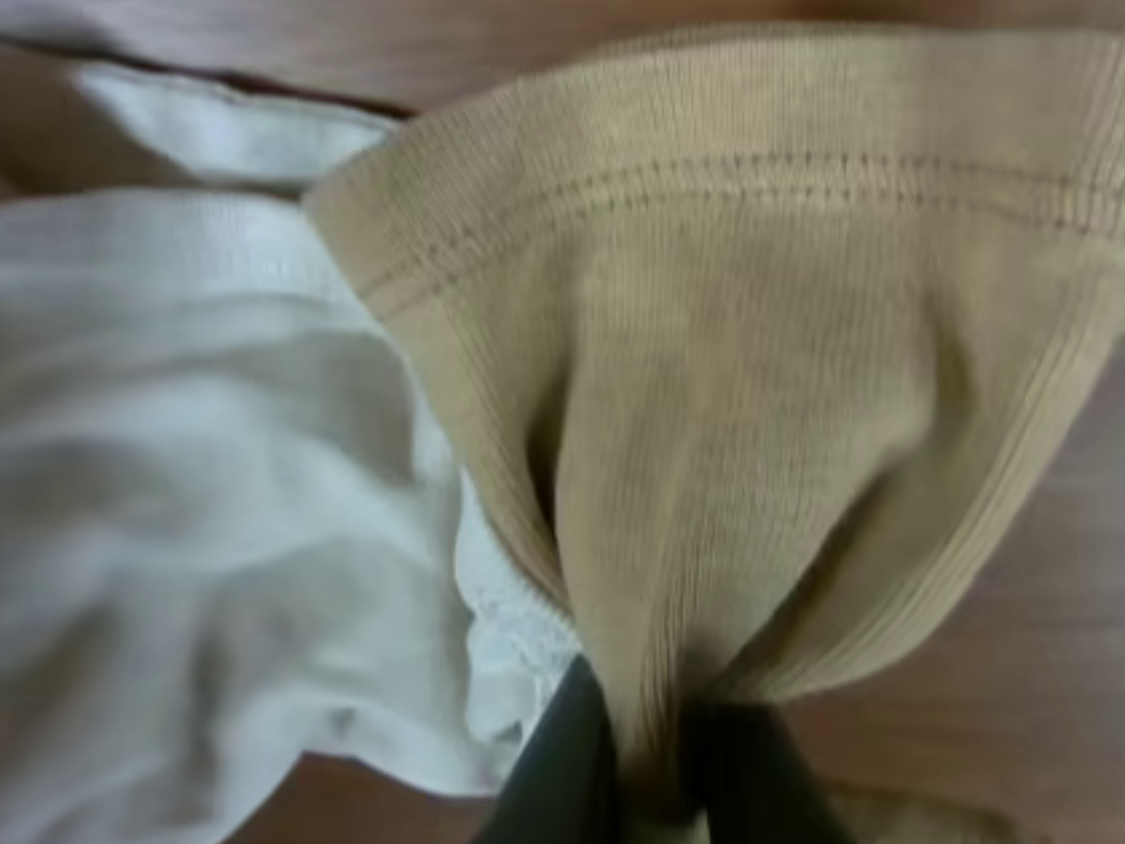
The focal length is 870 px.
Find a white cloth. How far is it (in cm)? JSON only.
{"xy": [204, 588], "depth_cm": 14.2}
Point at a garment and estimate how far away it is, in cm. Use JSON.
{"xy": [764, 263], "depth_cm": 11.3}
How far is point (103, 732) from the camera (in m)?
0.147
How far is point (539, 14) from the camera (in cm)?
11.8
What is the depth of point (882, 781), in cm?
16.6
